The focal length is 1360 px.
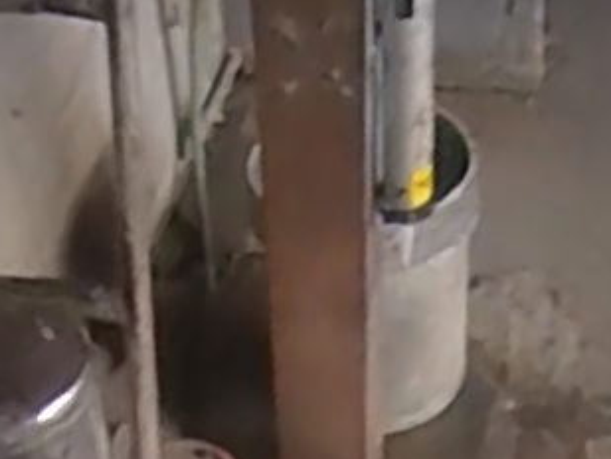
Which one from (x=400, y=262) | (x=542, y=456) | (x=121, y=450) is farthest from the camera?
(x=542, y=456)

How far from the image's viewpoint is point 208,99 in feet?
8.89

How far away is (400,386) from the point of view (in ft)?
6.46

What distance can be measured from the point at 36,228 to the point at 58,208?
77 millimetres

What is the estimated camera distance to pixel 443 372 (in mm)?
2020

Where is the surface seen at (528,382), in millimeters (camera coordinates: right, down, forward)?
(345, 237, 2087)

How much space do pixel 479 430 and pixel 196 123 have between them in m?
0.88

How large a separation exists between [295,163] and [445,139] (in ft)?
0.93

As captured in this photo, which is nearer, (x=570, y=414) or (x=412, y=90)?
(x=412, y=90)

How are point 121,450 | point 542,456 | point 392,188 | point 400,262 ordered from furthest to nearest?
point 542,456 > point 400,262 > point 392,188 > point 121,450

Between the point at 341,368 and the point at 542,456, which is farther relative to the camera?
the point at 542,456

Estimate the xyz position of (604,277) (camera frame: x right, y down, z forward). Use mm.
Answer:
(519, 85, 2340)

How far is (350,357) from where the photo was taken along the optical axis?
168.9 cm

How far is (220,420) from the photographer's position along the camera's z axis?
203.3 cm

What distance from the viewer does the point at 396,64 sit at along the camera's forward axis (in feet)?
4.70

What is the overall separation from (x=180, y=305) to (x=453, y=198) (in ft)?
2.45

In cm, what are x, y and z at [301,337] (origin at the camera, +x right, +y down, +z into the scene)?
(-0.4, 13.3, 168.3)

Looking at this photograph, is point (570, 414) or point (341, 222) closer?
point (341, 222)

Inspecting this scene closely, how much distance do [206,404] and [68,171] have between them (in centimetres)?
41.6

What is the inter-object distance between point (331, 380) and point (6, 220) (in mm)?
455

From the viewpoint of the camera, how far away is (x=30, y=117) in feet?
5.85

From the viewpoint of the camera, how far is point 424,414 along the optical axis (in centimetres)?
203.8

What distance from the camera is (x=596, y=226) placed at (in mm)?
2504
